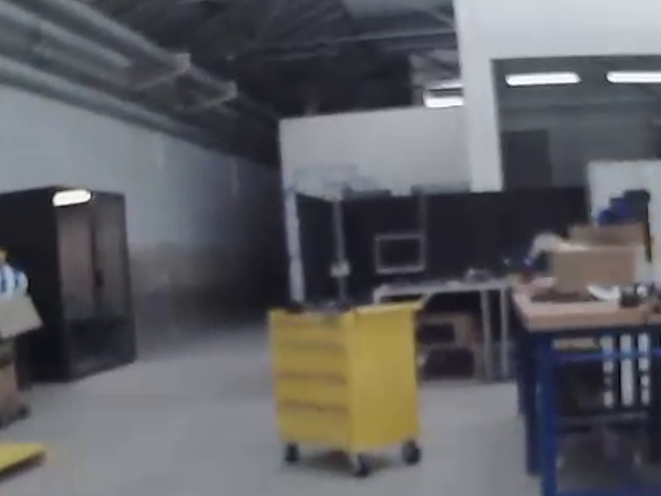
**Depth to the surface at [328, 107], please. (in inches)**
416.1

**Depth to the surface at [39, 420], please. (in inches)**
257.7

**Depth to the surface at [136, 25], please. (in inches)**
349.6

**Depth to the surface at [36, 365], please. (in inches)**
315.2

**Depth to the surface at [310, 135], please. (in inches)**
348.2

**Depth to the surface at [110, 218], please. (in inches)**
345.5

